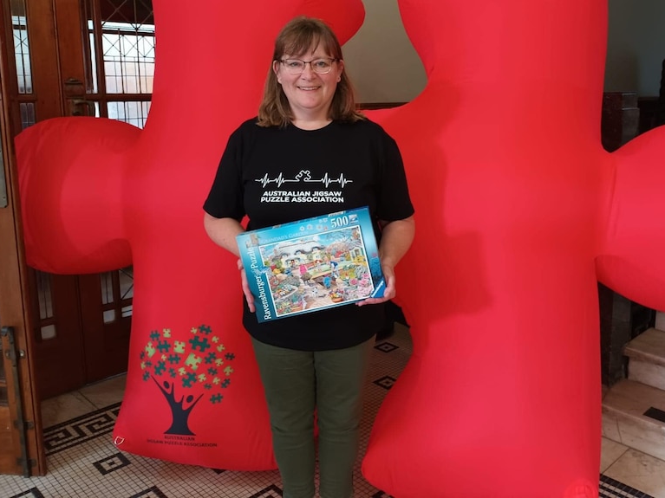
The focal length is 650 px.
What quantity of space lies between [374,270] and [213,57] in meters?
0.69

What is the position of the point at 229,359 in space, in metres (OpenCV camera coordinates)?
(-0.25, 0.27, 1.58)

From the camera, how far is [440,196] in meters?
1.37

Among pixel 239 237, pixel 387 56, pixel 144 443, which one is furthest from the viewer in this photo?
pixel 387 56

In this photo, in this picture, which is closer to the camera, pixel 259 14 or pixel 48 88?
pixel 259 14

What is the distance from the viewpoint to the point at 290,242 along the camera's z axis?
1138 mm

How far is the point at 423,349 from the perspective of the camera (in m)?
1.46

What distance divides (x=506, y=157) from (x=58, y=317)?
1.57 meters

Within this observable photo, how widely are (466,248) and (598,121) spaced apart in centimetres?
41

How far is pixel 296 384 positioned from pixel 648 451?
110cm

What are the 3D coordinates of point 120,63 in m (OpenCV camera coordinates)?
(-0.71, -0.62, 2.17)

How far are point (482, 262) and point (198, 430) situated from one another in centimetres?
80

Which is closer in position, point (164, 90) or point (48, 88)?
point (164, 90)

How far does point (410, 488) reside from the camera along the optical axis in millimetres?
1445

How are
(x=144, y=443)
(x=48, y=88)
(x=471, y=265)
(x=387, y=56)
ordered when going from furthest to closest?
(x=387, y=56), (x=48, y=88), (x=144, y=443), (x=471, y=265)

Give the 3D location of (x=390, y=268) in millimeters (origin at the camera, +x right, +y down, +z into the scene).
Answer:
(106, 35, 1189)

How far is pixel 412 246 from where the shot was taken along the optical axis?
1.42 metres

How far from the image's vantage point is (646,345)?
6.63ft

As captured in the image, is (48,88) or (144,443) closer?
(144,443)

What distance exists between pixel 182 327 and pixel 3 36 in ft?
2.58

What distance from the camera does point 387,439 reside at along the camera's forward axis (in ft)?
4.85

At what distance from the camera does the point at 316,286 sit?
1157 millimetres

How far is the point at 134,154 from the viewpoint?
5.21ft
